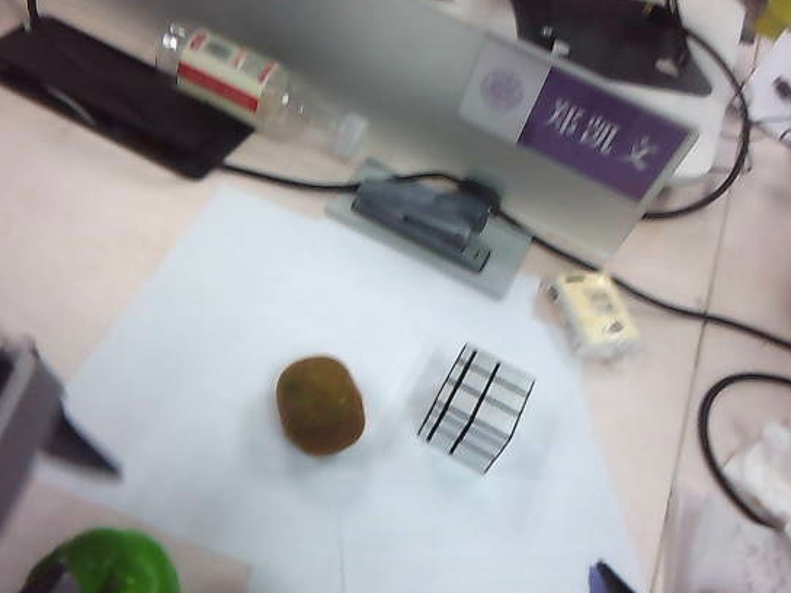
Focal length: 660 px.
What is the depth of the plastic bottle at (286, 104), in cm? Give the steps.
Physical size ≈ 20.8 cm
Edges: (162, 41), (361, 143)
Size in the image = √((361 − 162)² + (143 − 41)²) = 224 px
Depth = focal length × physical size ÷ size in the image = 660 × 20.8 ÷ 224 = 61.3 cm
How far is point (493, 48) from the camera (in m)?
0.54
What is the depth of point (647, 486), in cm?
51.6
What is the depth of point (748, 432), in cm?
56.8
